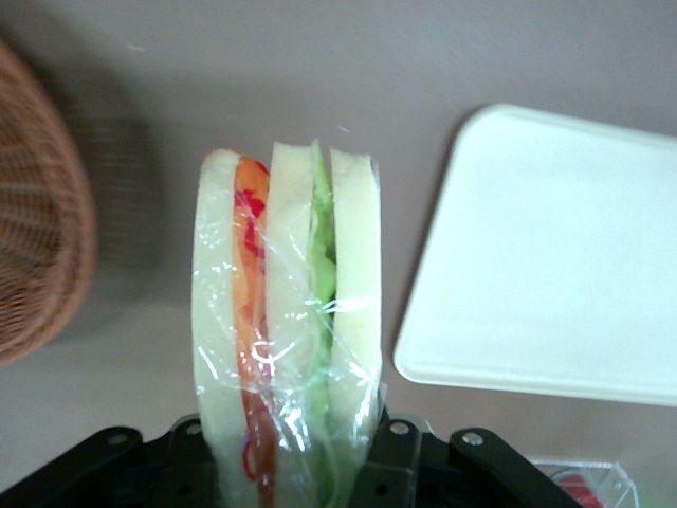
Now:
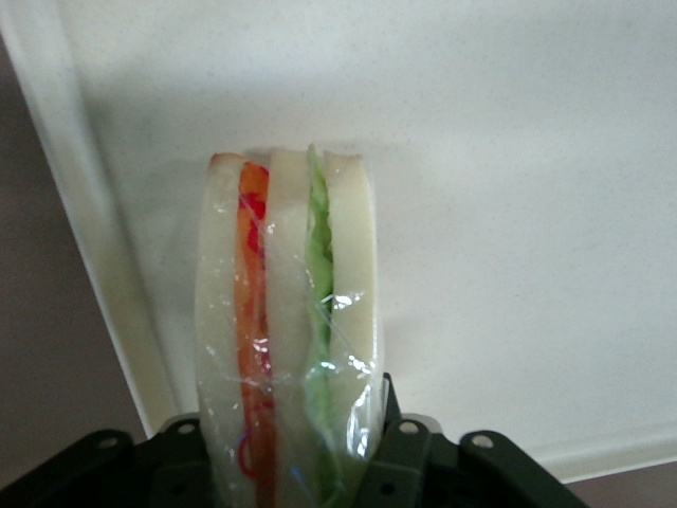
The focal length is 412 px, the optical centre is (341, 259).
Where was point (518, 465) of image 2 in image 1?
on the gripper
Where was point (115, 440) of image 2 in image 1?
on the gripper
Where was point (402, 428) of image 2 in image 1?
on the gripper
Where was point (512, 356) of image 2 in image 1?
[565, 319]
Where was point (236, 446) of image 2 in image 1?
moved
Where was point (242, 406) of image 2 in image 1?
moved
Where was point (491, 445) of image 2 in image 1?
on the gripper
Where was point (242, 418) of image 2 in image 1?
moved
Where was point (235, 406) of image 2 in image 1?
moved
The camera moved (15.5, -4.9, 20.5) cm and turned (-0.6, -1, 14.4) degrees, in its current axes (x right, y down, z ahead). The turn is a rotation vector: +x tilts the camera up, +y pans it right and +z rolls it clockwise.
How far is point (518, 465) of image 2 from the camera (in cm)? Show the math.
In image 1: it moves with the camera, so can't triangulate
Depth by eye ~ 9.8 cm
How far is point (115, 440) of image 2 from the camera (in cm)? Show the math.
In image 1: it moves with the camera, so can't triangulate
Depth by eye ~ 10.8 cm
